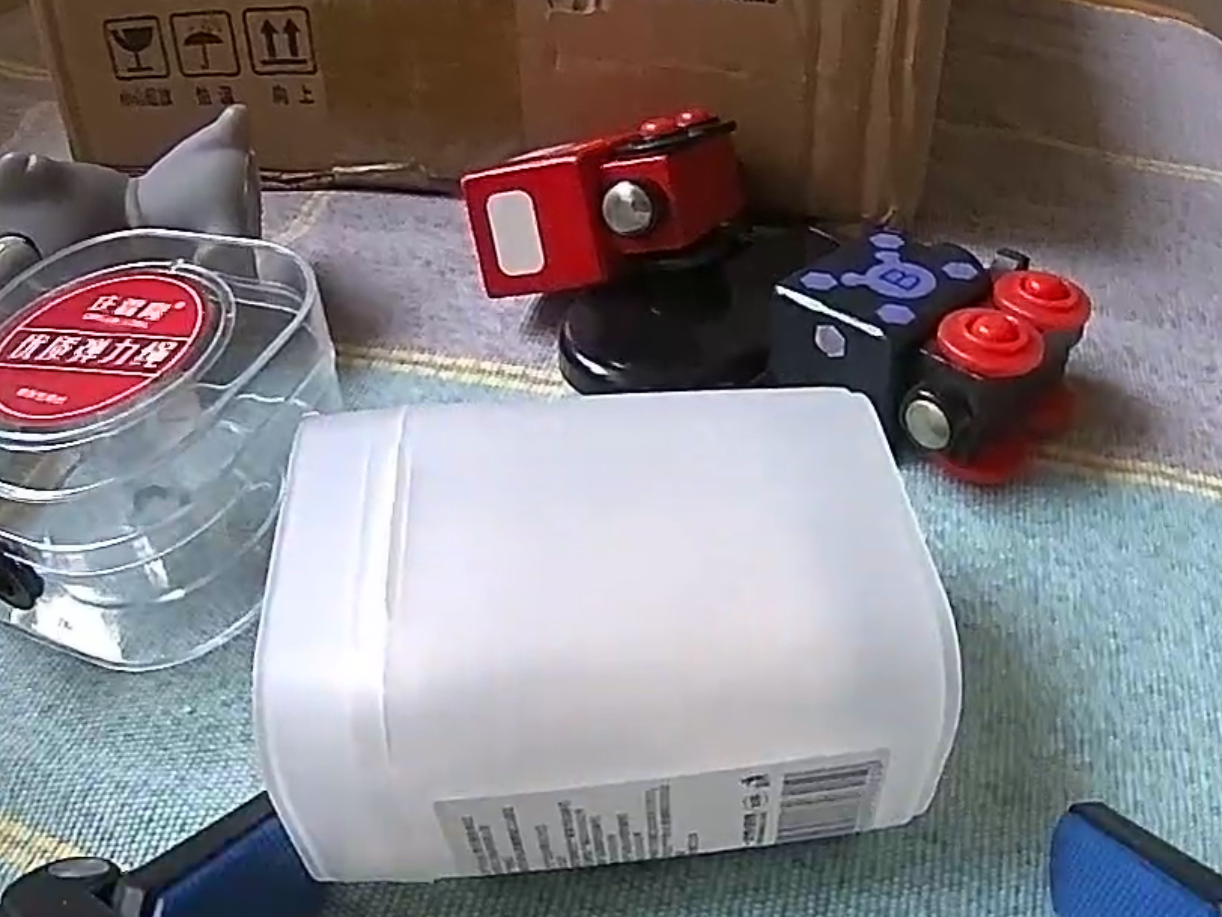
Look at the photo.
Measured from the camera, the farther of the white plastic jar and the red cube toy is the red cube toy.
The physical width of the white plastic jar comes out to 8.0 centimetres.
